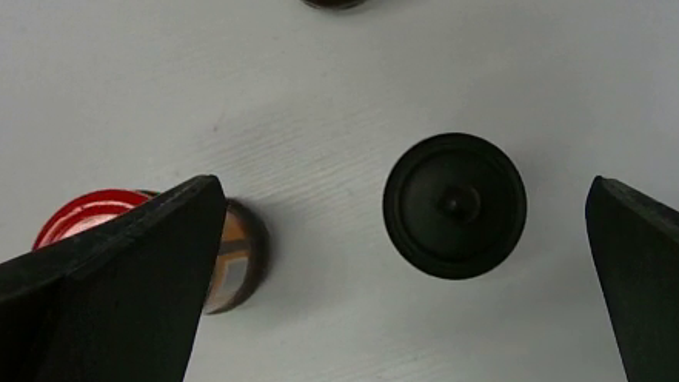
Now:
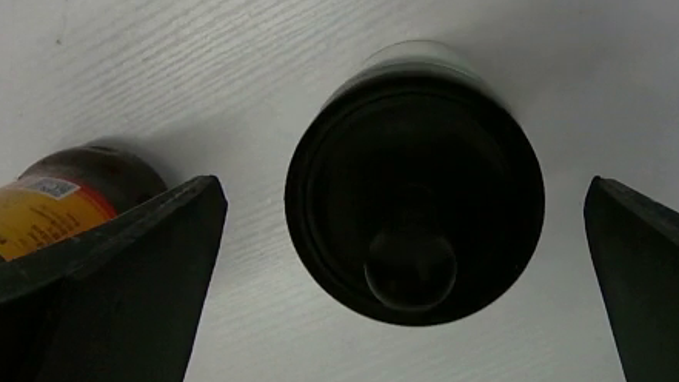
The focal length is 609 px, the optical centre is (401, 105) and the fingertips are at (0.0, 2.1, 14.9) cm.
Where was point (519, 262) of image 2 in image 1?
[511, 239]
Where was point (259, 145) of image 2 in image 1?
[335, 213]
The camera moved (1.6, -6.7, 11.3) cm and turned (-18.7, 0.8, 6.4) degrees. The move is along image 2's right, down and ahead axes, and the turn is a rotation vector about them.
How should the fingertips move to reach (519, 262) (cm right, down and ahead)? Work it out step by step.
In image 1: (511, 239)
Lens distortion: small
With the camera's turn undone = (511, 239) rotated by (18.7, -0.8, -6.4) degrees = (504, 26)
Parallax in y = 26 − 262 = -236 px
Pixels from centre = 26 − 105 = -79 px
Depth = (focal length × move down − pixels from centre × move ahead) ÷ parallax = (609 × (-6.7) − (-79) × 11.3) ÷ (-236) = (-4080.3 − (-892.7)) ÷ (-236) = -3187.6 ÷ (-236) = 13.5 cm
Right of the camera = (x − centre x) × depth ÷ focal length = (519 − 401) × 13.5 ÷ 609 = 2.6 cm
Down from the camera = (y − centre y) × depth ÷ focal length = (262 − 105) × 13.5 ÷ 609 = 3.5 cm
From the fingertips = (right, down, depth) − fingertips = (2.6, 3.5, 13.5) − (0.0, 2.1, 14.9) = (2.6, 1.4, -1.4) cm
Between the fingers? maybe
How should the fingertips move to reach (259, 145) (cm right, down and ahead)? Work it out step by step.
In image 1: (335, 213)
Lens distortion: small
With the camera's turn undone = (335, 213) rotated by (18.7, -0.8, -6.4) degrees = (328, 20)
Parallax in y = 20 − 145 = -125 px
Pixels from centre = 20 − 105 = -85 px
Depth = (focal length × move down − pixels from centre × move ahead) ÷ parallax = (609 × (-6.7) − (-85) × 11.3) ÷ (-125) = (-4080.3 − (-960.5)) ÷ (-125) = -3119.8 ÷ (-125) = 25.0 cm
Right of the camera = (x − centre x) × depth ÷ focal length = (259 − 401) × 25.0 ÷ 609 = -5.8 cm
Down from the camera = (y − centre y) × depth ÷ focal length = (145 − 105) × 25.0 ÷ 609 = 1.6 cm
From the fingertips = (right, down, depth) − fingertips = (-5.8, 1.6, 25.0) − (0.0, 2.1, 14.9) = (-5.8, -0.5, 10.1) cm
Between the fingers? no
